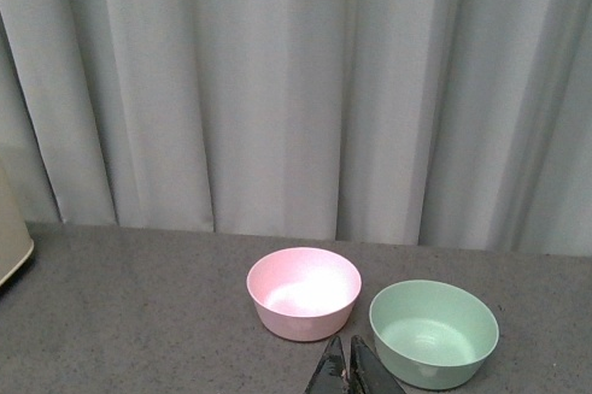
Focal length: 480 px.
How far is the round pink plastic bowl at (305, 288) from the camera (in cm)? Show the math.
Physical size ≈ 11.4 cm
Edges: (250, 293), (358, 293)
Size in pixels = 358 − 250 = 108 px
Distance = focal length × physical size ÷ size in pixels = 480 × 11.4 ÷ 108 = 50.7 cm
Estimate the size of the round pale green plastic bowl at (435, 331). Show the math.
Physical size ≈ 11.5 cm
Edges: (374, 334), (498, 334)
Size in pixels = 498 − 374 = 124 px
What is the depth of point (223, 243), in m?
0.651
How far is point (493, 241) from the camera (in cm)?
65.2
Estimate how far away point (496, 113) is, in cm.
56.7
